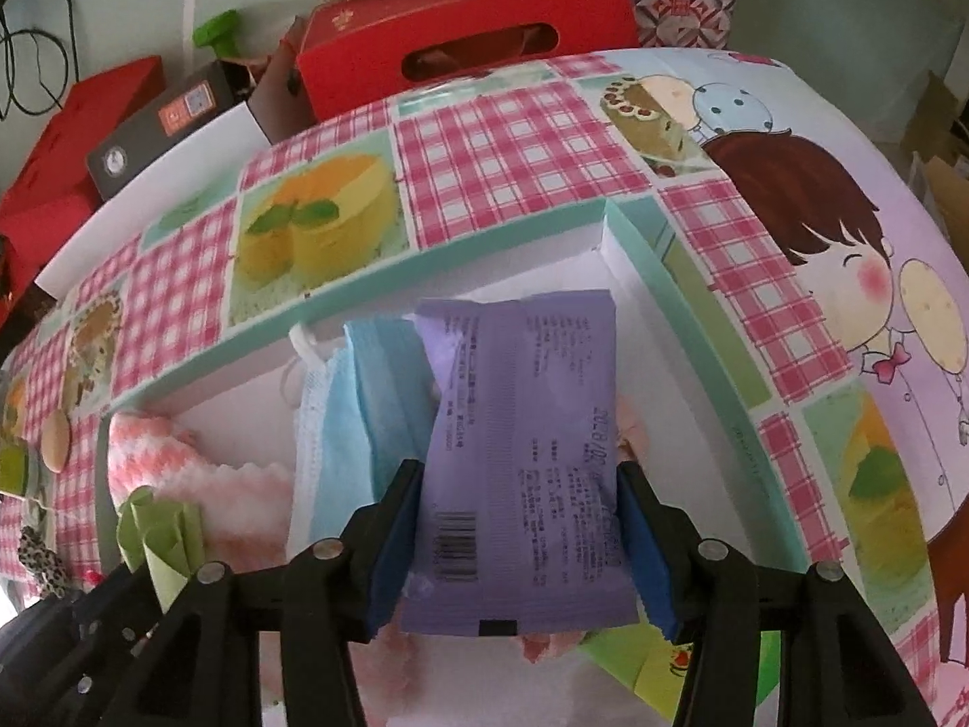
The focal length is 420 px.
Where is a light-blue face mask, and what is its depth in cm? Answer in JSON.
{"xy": [366, 412], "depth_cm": 11.7}
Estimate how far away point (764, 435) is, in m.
0.13
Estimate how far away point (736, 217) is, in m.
0.18
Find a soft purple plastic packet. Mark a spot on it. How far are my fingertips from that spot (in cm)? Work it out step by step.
Where the fingertips would meet: pixel (518, 474), depth ≈ 12.9 cm
Soft purple plastic packet: pixel (517, 546), depth ≈ 9.3 cm
Ahead = object depth − fingertip depth = 9.3 − 12.9 = -3.6 cm
Right of the fingertips ≈ -0.1 cm
Down from the fingertips ≈ 0.8 cm
Straight-line distance = √(ahead² + right² + down²) = √((-3.6)² + (-0.1)² + 0.8²) = 3.7 cm
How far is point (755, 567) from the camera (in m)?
0.07
